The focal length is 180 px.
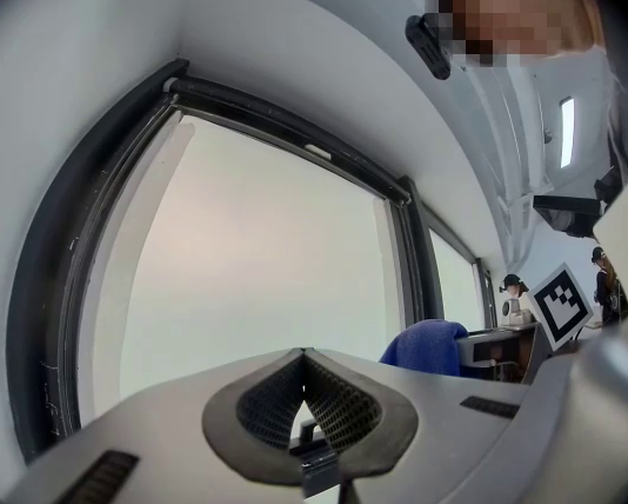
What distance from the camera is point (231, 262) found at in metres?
0.32

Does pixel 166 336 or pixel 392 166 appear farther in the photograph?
pixel 392 166

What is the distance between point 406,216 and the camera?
64.9 centimetres

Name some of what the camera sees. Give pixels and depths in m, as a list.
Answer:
- cloth [426,345]: 0.149 m

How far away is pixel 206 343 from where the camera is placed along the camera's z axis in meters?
0.25

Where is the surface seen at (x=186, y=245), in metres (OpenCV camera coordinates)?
(-0.233, -0.014, 0.280)

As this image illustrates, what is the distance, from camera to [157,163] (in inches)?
11.06

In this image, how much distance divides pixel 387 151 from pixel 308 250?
497mm

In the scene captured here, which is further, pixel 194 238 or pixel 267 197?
pixel 267 197

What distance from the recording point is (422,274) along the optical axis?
56.2cm

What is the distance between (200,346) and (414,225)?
743 mm

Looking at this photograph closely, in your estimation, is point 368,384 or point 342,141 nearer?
point 368,384

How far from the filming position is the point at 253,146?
437 millimetres

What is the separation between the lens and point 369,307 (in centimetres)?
49.4

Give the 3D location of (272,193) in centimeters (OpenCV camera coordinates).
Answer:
(-10.3, -14.7, 42.7)

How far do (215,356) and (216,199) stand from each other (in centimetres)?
30.8

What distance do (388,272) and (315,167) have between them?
1.409 ft

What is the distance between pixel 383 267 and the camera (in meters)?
0.59
